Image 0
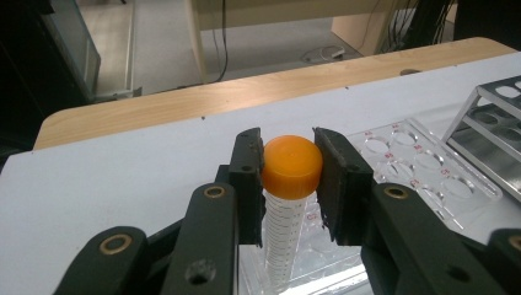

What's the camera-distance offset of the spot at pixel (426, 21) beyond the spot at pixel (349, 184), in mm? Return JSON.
{"estimate_mm": 1179}
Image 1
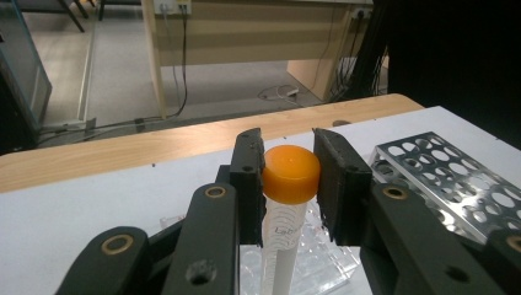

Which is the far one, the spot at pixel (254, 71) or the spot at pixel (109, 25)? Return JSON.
{"estimate": "spot at pixel (109, 25)"}
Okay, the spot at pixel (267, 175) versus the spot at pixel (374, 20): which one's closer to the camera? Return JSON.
{"estimate": "spot at pixel (267, 175)"}
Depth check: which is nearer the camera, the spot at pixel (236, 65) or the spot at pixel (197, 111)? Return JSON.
{"estimate": "spot at pixel (197, 111)"}
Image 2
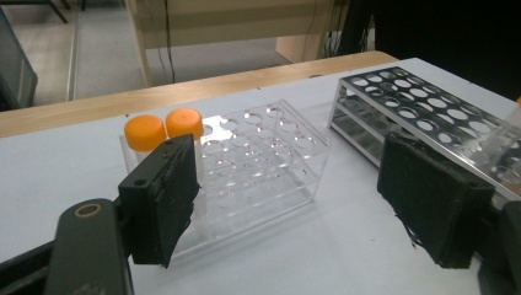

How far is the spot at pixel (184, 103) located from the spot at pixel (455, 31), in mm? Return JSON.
{"estimate_mm": 1171}
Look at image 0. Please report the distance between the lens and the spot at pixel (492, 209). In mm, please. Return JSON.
{"estimate_mm": 233}
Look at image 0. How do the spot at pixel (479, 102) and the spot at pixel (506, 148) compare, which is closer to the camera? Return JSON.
{"estimate": "spot at pixel (506, 148)"}
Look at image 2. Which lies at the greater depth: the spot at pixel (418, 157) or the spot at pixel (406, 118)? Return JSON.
{"estimate": "spot at pixel (406, 118)"}
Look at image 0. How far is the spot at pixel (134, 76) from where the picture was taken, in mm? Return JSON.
{"estimate_mm": 1731}
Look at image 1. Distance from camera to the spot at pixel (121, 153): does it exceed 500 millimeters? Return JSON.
{"estimate": false}
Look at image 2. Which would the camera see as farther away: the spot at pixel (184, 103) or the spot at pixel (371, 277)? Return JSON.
{"estimate": "spot at pixel (184, 103)"}
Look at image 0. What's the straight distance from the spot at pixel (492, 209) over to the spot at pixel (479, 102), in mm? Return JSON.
{"estimate_mm": 114}
